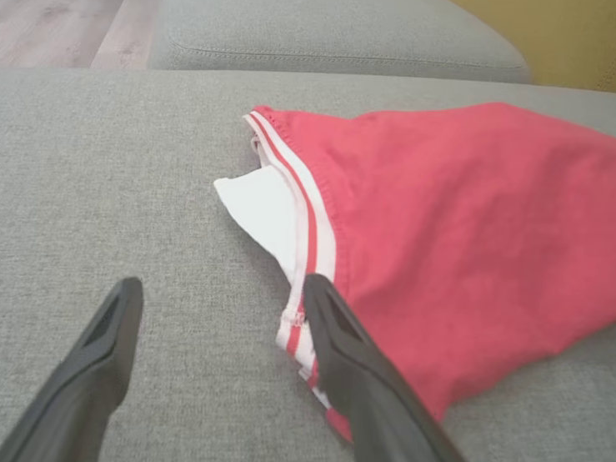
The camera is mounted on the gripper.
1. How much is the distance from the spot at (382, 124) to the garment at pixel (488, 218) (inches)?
2.8 inches
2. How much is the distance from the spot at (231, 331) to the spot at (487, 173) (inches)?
5.1 inches
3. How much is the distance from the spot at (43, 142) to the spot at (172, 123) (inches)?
3.3 inches
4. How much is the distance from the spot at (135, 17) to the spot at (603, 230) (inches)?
75.3 inches
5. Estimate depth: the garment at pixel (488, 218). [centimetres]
18.8 centimetres
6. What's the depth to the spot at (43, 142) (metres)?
0.234 metres
